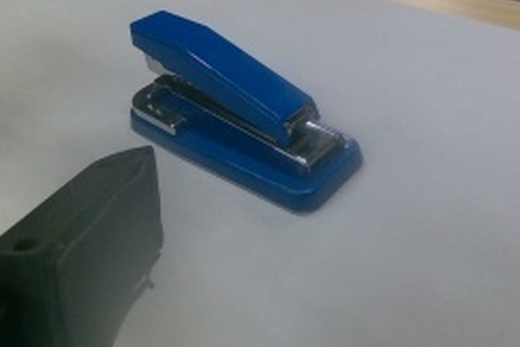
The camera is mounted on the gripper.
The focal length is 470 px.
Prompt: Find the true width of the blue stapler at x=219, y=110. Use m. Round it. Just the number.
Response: 0.06

